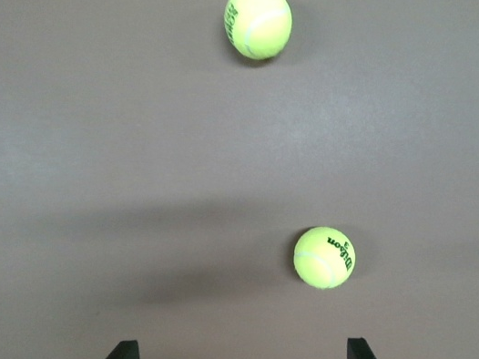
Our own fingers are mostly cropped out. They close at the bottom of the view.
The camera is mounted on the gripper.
To reach the yellow-green tennis ball @ [258, 23], how far do I go left or right, up or down, forward or back?
A: right: 0.4 centimetres, up: 22.3 centimetres, forward: 19.3 centimetres
B: right: 0.4 centimetres, down: 22.3 centimetres, forward: 19.3 centimetres
Answer:
A
